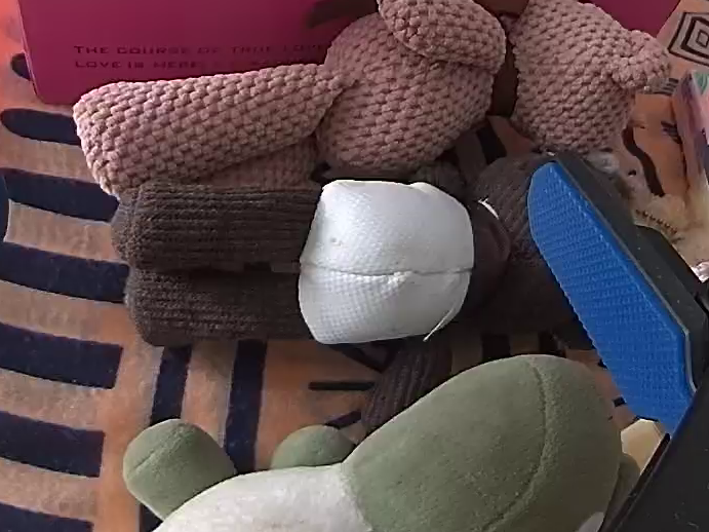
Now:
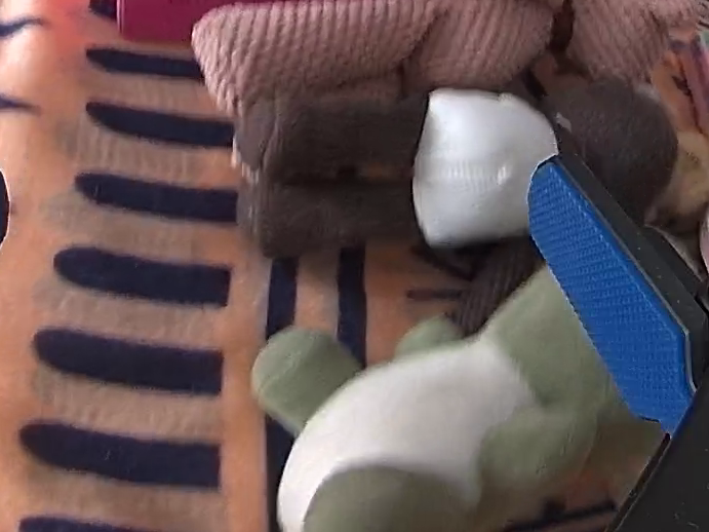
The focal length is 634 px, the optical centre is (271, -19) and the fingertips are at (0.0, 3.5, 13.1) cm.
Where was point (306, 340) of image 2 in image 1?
[171, 438]
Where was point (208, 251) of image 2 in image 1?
[100, 330]
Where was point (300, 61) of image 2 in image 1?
[178, 141]
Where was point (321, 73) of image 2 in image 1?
[203, 154]
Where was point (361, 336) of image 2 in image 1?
[252, 430]
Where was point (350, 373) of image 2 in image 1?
[219, 475]
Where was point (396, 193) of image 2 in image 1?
[284, 287]
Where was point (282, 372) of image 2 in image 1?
[143, 468]
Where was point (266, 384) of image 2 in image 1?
[130, 476]
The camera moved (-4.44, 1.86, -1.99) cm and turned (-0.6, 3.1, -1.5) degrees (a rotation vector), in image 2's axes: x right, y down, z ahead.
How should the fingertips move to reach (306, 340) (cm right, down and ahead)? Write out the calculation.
In image 1: (171, 438)
Lens distortion: too large to triangulate
Depth ≈ 14.9 cm
Right of the camera ≈ 0.9 cm
Down from the camera ≈ 9.5 cm
From the fingertips = (right, down, depth) − fingertips = (0.9, 9.5, 14.9) − (0.0, 3.5, 13.1) = (0.9, 6.0, 1.8) cm
Would closing now pinch that exact spot? no
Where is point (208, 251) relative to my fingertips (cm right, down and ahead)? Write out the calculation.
In image 1: (100, 330)
Lens distortion: too large to triangulate
Depth ≈ 18.5 cm
Right of the camera ≈ -1.9 cm
Down from the camera ≈ 8.4 cm
From the fingertips = (right, down, depth) − fingertips = (-1.9, 8.4, 18.5) − (0.0, 3.5, 13.1) = (-1.9, 4.9, 5.4) cm
Would closing now pinch that exact spot? no
